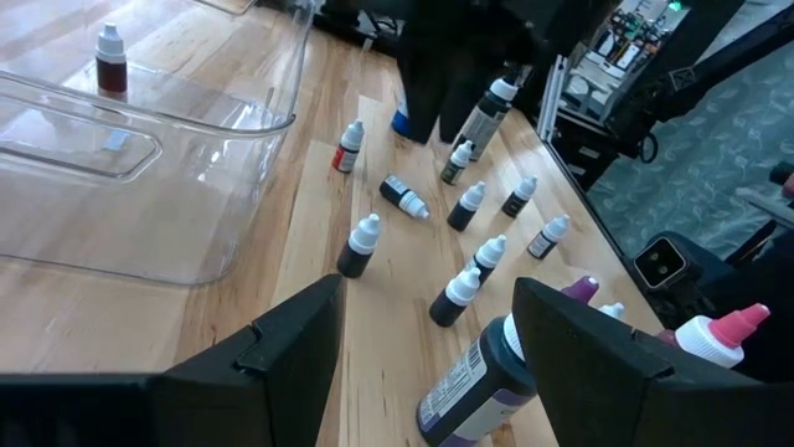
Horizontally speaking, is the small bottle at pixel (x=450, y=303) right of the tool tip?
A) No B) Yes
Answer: B
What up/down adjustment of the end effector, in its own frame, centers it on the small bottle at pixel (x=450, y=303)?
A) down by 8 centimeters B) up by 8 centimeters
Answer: A
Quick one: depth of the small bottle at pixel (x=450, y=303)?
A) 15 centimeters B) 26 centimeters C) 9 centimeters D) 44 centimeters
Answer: B
